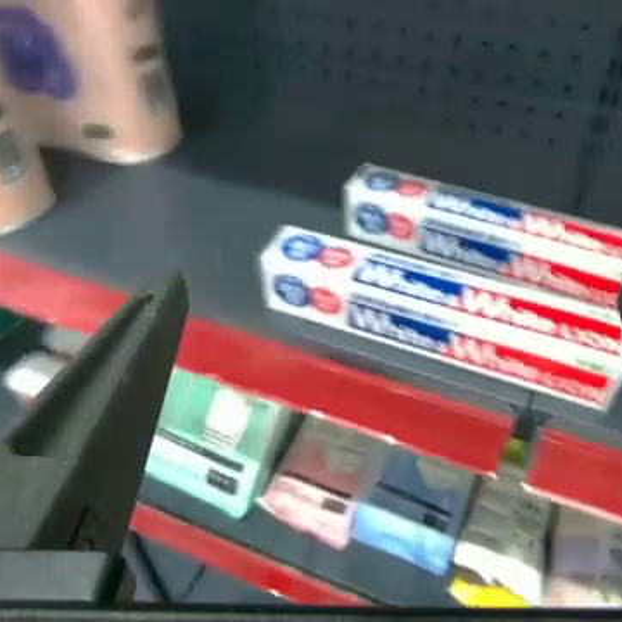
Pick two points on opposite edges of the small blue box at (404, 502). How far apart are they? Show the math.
Real size: about 10.8 cm
Edges: (373, 489), (460, 526)
Size in the image = sqrt((460 - 373)^2 + (526 - 489)^2) = 95 px
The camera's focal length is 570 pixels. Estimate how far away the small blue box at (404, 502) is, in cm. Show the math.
Distance from the camera = focal length * real size / size in the image = 570 * 10.8 / 95 = 64.8 cm
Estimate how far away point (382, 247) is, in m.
0.42
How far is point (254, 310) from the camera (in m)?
0.37
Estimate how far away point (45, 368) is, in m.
0.77
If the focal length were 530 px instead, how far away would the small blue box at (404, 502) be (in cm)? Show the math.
Distance from the camera = focal length * real size / size in the image = 530 * 10.8 / 95 = 60.3 cm
